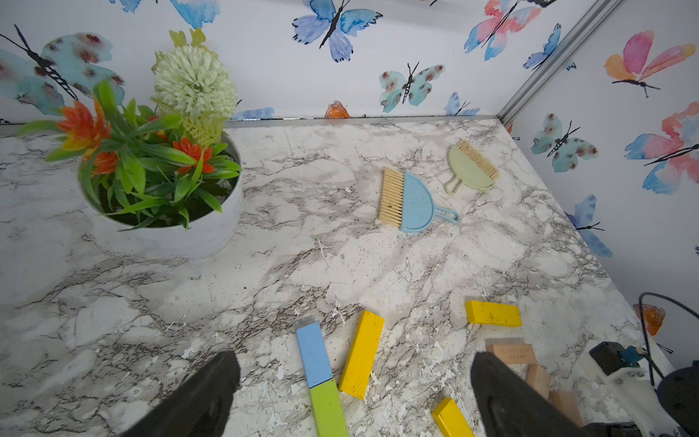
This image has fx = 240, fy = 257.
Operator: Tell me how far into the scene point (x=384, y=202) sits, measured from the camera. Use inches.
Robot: 16.7 in
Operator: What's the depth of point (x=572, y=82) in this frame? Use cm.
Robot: 57.4 cm
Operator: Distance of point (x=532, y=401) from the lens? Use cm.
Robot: 6.7 cm
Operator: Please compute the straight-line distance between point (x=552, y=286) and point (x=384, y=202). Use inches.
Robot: 13.9 in
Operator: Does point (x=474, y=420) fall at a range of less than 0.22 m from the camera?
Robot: no
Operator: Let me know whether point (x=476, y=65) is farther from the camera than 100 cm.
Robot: no
